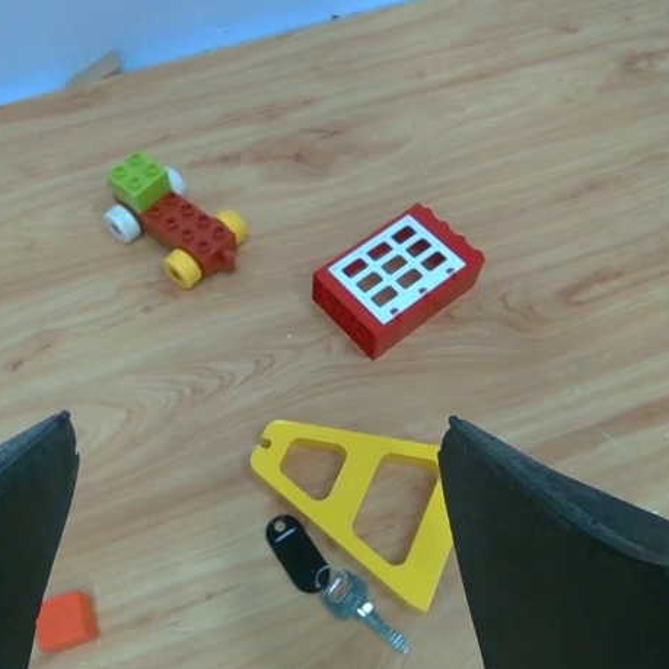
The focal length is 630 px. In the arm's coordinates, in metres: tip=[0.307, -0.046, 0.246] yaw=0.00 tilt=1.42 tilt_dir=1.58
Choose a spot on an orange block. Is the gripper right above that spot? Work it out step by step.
Orange block: at (64, 618)
Spot straight below the gripper: (291, 598)
Offset right in the image ≈ -0.119 m
Offset up in the image ≈ -0.014 m
Image right, in the arm's axes = (cos(yaw), sin(yaw)) = (cos(0.00), sin(0.00)) = (1.000, 0.000)
Image up, in the arm's axes = (-sin(yaw), cos(yaw)) = (0.000, 1.000)
Move = offset right · image right + offset up · image up = -0.119 · (1.000, 0.000) + (-0.014) · (0.000, 1.000) = (-0.119, -0.014) m
Target = tip + move = (0.307, -0.046) + (-0.119, -0.014) = (0.188, -0.060) m
Length of the move = √((-0.119)² + (-0.014)²) = 0.120 m
Lined up (within 0.02 m)? 0.120 ≥ 0.02, so no
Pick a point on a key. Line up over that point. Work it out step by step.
Key: at (344, 596)
Spot straight below the gripper: (291, 598)
Offset right in the image ≈ 0.029 m
Offset up in the image ≈ 0.000 m
Image right, in the arm's axes = (cos(yaw), sin(yaw)) = (cos(0.00), sin(0.00)) = (1.000, 0.000)
Image up, in the arm's axes = (-sin(yaw), cos(yaw)) = (0.000, 1.000)
Move = offset right · image right + offset up · image up = 0.029 · (1.000, 0.000) + 0.000 · (0.000, 1.000) = (0.029, 0.000) m
Target = tip + move = (0.307, -0.046) + (0.029, 0.000) = (0.336, -0.046) m
Length of the move = √(0.029² + 0.000²) = 0.029 m
Lined up before moving (within 0.02 m)? 0.029 ≥ 0.02, so no
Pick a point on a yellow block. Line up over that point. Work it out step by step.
Yellow block: at (413, 579)
Spot straight below the gripper: (291, 598)
Offset right in the image ≈ 0.066 m
Offset up in the image ≈ 0.007 m
Image right, in the arm's axes = (cos(yaw), sin(yaw)) = (cos(0.00), sin(0.00)) = (1.000, 0.000)
Image up, in the arm's axes = (-sin(yaw), cos(yaw)) = (0.000, 1.000)
Move = offset right · image right + offset up · image up = 0.066 · (1.000, 0.000) + 0.007 · (0.000, 1.000) = (0.066, 0.007) m
Target = tip + move = (0.307, -0.046) + (0.066, 0.007) = (0.373, -0.039) m
Length of the move = √(0.066² + 0.007²) = 0.066 m
Lined up before moving (within 0.02 m)? 0.066 ≥ 0.02, so no
